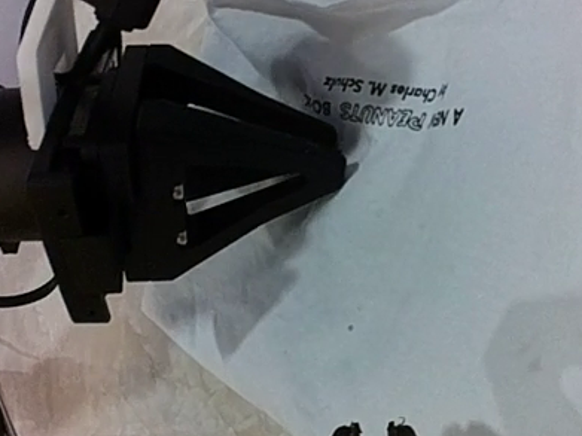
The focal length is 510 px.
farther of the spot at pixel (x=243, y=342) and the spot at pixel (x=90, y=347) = The spot at pixel (x=90, y=347).
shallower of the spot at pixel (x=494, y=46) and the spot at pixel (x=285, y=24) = The spot at pixel (x=494, y=46).
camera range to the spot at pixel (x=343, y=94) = 19.5 centimeters.
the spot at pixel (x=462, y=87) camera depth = 15.8 centimeters.
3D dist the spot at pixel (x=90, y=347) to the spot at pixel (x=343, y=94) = 25.6 centimeters.
